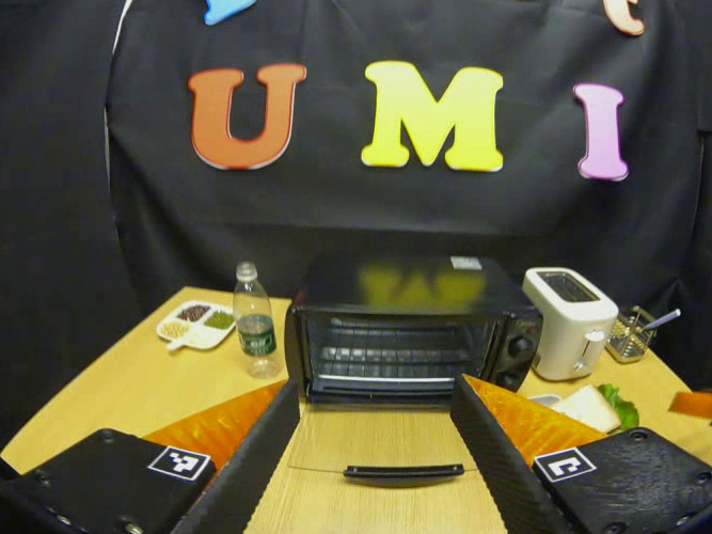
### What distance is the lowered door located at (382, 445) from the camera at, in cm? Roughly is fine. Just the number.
41

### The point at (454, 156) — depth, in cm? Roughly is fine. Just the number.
75

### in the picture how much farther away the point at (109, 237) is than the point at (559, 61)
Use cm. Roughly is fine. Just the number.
15

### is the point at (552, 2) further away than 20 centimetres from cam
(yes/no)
yes

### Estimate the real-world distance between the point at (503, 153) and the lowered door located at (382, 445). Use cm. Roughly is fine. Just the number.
75

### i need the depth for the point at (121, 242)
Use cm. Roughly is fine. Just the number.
79

